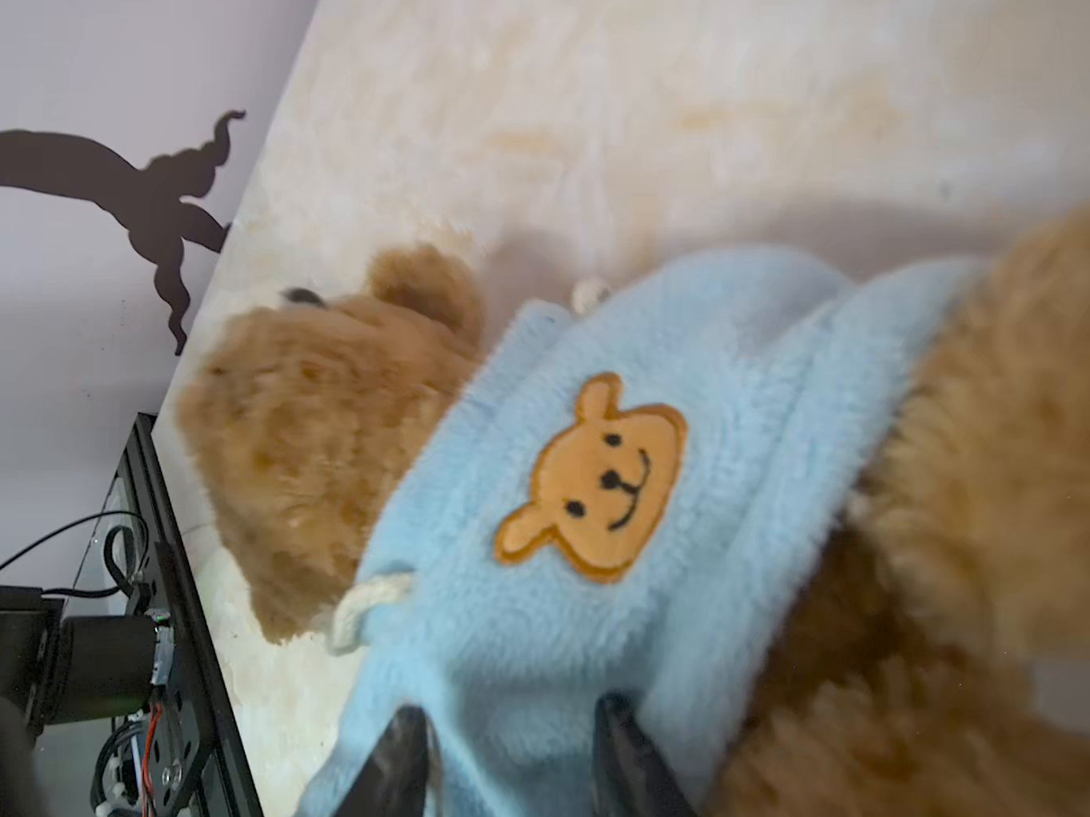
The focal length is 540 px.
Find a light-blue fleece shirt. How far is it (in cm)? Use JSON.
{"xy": [509, 631], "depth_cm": 9.7}
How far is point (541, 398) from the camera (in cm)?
11.5
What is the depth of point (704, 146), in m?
0.189
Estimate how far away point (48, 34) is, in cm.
45.2
